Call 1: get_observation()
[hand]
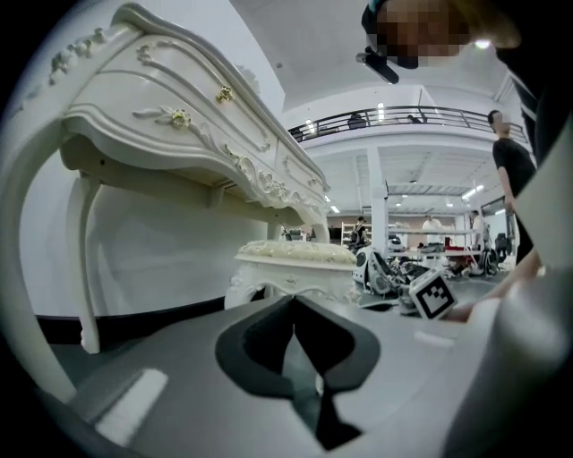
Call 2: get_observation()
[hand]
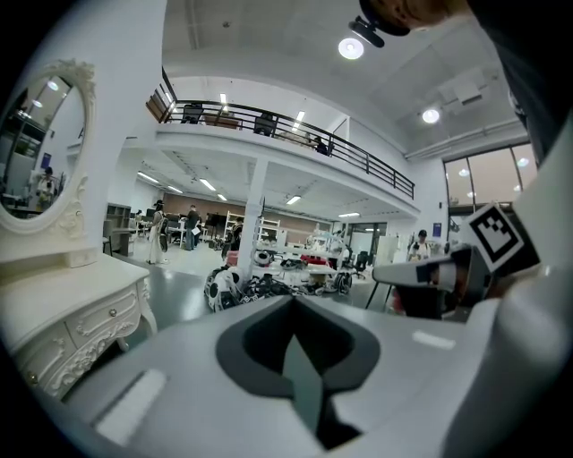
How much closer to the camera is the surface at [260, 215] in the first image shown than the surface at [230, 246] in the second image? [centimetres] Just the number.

260.5

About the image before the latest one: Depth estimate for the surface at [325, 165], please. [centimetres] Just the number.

321.8

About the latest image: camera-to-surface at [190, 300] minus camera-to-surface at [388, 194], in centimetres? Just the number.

-162.4

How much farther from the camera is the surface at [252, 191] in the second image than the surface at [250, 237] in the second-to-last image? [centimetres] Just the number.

145.3

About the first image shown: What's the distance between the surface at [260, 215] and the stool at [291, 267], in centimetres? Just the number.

54.1

